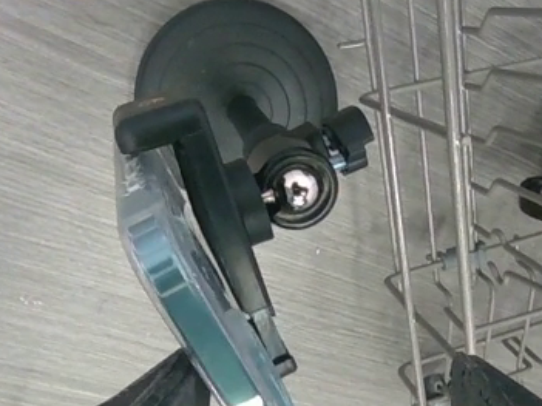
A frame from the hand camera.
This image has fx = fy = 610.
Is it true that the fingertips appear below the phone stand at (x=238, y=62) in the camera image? Yes.
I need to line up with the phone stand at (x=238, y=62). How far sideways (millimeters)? 51 mm to the left.
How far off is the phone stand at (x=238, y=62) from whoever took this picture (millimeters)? Approximately 324 mm.
